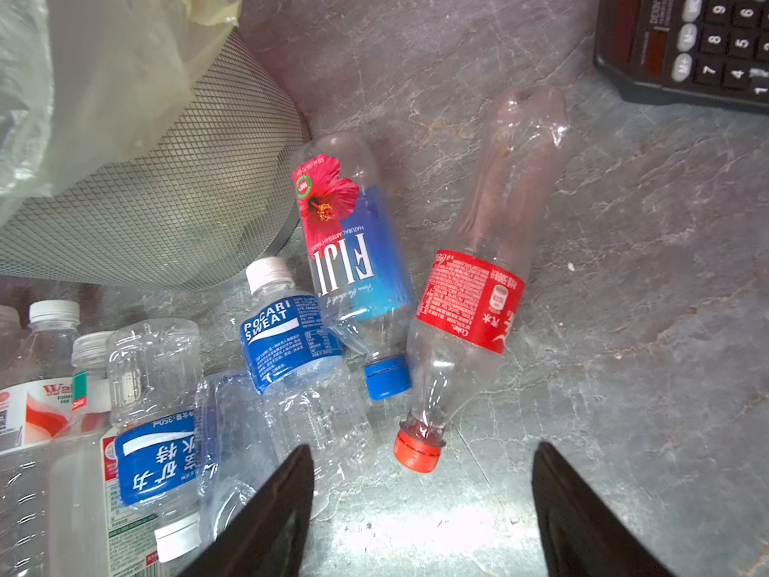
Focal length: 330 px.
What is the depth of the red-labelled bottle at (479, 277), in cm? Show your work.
True size: about 5.8 cm
Endpoints: (434, 263), (522, 291)
Apparent size = sqrt((522 - 434)^2 + (291 - 263)^2) = 92 px
Distance = focal length * true size / apparent size = 330 * 5.8 / 92 = 20.8 cm
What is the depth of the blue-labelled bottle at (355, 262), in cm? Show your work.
True size: about 17.7 cm
Endpoints: (322, 138), (392, 395)
Apparent size = sqrt((392 - 322)^2 + (395 - 138)^2) = 266 px
Distance = focal length * true size / apparent size = 330 * 17.7 / 266 = 22.0 cm
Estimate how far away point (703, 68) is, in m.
0.222
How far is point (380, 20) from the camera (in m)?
0.322
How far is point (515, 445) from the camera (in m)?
0.232
